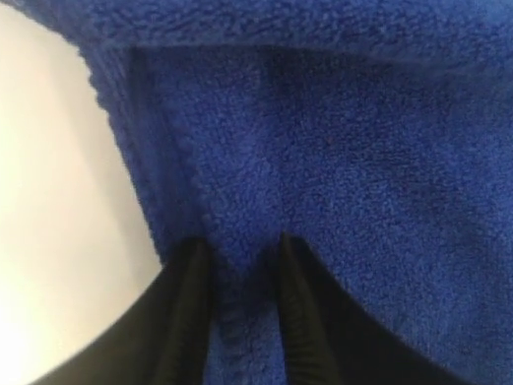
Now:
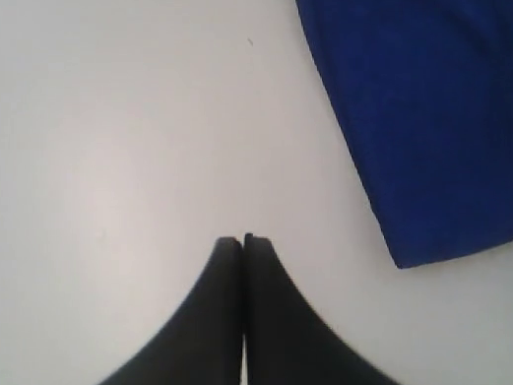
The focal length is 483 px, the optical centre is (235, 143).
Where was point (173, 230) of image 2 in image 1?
out of view
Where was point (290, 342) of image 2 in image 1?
on the gripper
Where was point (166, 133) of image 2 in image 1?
out of view
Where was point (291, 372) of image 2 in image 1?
on the gripper
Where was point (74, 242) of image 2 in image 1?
out of view
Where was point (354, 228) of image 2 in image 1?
out of view
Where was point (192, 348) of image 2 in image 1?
on the gripper
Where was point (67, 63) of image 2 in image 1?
out of view
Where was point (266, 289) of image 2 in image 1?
on the gripper
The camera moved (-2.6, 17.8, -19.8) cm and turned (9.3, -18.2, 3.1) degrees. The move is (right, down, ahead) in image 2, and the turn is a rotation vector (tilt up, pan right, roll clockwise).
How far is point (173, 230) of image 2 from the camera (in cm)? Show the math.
Same point in image 1: out of view, so can't triangulate
Depth by eye ≈ 33.1 cm
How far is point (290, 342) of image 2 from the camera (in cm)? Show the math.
Same point in image 1: it moves with the camera, so can't triangulate
Depth by eye ≈ 7.3 cm
